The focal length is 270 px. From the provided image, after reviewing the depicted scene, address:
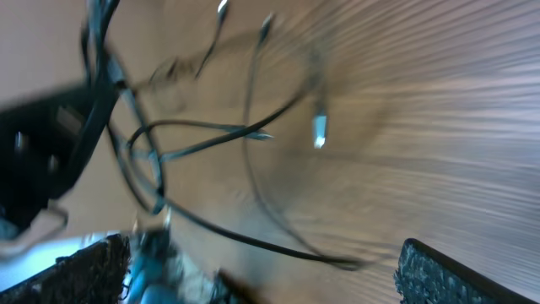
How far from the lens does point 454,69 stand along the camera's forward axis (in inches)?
9.09

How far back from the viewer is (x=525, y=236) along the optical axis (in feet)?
0.655

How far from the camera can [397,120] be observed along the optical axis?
274 millimetres

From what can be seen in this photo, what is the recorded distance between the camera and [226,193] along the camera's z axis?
590mm

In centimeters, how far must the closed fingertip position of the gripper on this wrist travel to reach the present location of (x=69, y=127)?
16.9

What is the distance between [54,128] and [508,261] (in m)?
0.342

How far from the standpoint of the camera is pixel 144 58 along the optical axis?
89.4cm

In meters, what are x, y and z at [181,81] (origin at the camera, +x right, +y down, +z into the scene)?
(-0.248, -0.199, 0.789)

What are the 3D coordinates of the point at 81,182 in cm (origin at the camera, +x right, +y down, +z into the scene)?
(-56.8, 9.8, 82.7)

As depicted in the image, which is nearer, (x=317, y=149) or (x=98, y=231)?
(x=317, y=149)

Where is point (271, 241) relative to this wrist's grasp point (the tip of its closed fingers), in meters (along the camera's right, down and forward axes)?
(0.006, 0.119, 0.367)

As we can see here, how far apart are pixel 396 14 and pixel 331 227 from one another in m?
0.252

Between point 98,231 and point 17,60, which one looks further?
point 98,231

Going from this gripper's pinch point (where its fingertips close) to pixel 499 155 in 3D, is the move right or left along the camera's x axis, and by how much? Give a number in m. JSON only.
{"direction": "right", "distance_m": 0.179}

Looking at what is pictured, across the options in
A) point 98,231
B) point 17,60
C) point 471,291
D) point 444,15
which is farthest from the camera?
point 98,231

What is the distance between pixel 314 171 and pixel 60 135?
28.0 cm

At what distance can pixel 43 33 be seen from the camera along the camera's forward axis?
747 millimetres

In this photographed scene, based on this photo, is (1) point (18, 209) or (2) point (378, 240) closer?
(1) point (18, 209)

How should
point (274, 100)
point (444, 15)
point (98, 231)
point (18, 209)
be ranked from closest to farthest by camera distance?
point (18, 209), point (444, 15), point (274, 100), point (98, 231)

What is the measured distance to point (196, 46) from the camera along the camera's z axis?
27.30 inches

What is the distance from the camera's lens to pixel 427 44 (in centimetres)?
24.8

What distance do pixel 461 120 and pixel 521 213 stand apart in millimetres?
81

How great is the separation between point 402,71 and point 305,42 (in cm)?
15.1

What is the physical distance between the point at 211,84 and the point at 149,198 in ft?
1.734

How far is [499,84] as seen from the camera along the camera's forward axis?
0.680 feet

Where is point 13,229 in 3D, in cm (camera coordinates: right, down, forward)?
(-15.3, 4.7, 16.4)

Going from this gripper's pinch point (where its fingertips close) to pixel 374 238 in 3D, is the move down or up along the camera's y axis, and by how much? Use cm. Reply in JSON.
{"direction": "down", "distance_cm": 6.2}
